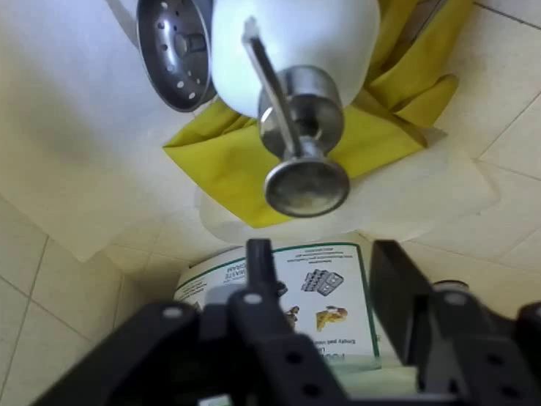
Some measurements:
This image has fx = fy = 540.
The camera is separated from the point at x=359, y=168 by 41.0 cm.
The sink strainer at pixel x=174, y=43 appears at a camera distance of 34.3 cm.
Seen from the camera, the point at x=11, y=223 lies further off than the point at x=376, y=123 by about 6.0 cm.
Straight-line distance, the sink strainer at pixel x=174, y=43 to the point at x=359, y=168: 16.3 cm.
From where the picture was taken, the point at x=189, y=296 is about 50.4 cm away.
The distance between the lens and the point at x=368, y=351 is 40.3 cm.
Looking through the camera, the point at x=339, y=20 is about 21.5 cm away.
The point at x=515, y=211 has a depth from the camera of 50.3 cm.
